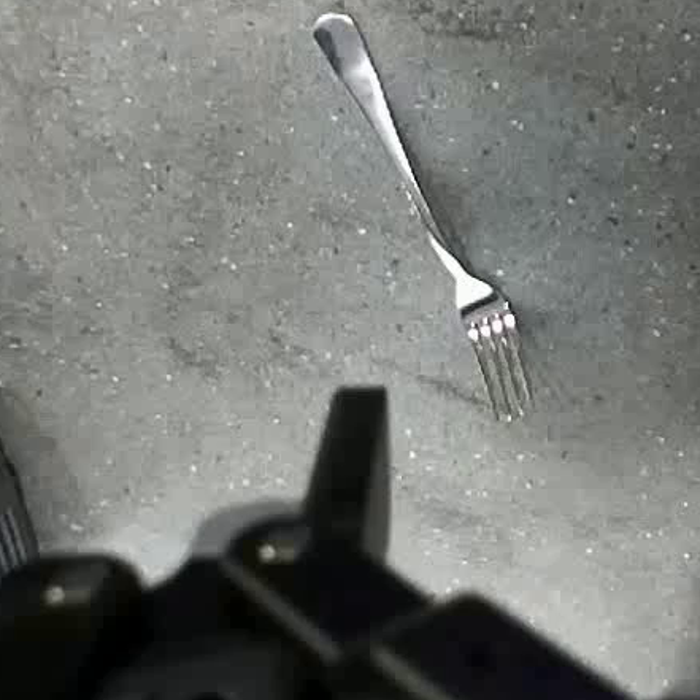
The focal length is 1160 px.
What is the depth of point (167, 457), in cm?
61.4
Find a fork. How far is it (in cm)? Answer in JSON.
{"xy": [481, 303], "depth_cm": 53.8}
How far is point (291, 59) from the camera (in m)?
0.500
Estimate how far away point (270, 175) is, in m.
0.528
